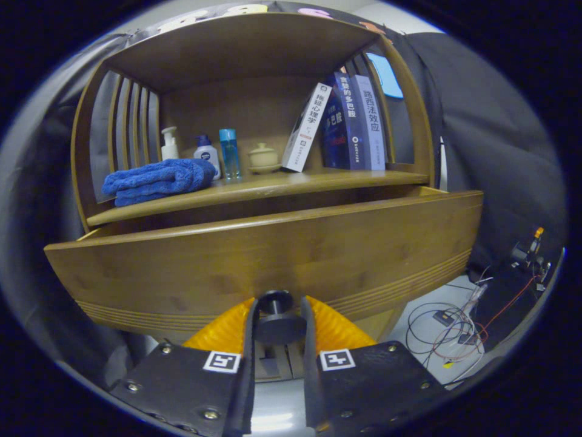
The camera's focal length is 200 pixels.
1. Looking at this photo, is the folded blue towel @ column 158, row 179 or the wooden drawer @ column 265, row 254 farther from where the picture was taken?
folded blue towel
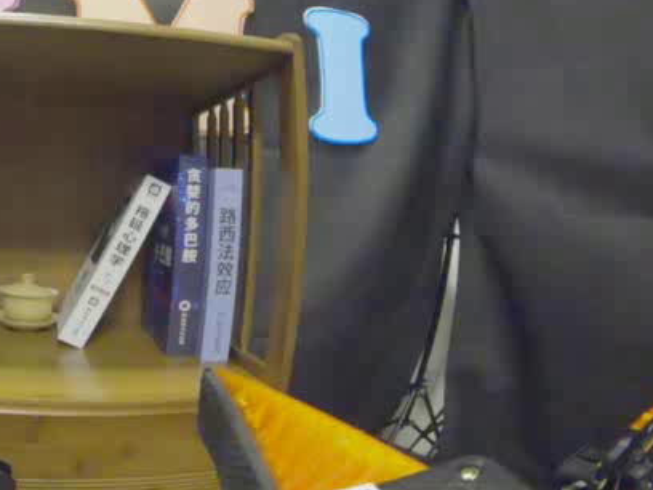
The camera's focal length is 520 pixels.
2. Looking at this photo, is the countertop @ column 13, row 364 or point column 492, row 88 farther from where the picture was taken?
point column 492, row 88
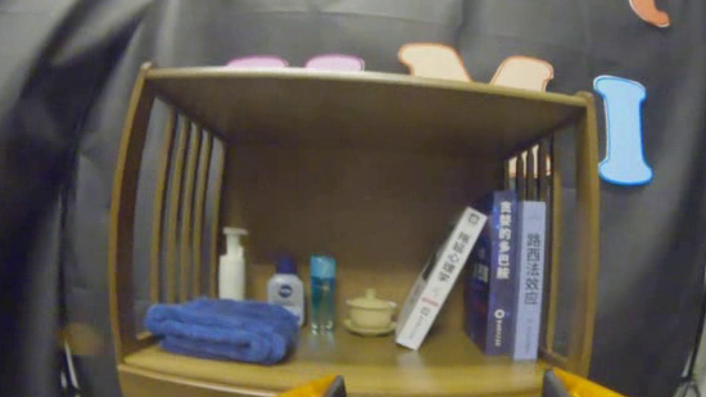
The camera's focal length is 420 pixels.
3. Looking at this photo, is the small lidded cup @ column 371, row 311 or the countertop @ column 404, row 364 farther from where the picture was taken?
small lidded cup
